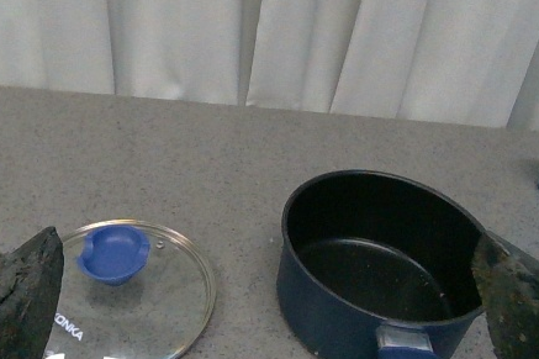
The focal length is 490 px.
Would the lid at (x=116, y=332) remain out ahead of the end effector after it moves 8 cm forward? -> Yes
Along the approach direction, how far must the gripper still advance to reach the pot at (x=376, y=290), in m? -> Roughly 0.244 m
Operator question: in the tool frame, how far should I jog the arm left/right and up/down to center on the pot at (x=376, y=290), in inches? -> 5.2 in to the right; 10.2 in down
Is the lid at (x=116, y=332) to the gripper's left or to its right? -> Left
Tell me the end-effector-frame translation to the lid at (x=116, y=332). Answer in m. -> 0.093 m to the left; 0.255 m down; 0.194 m forward
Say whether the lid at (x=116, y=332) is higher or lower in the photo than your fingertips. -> Lower
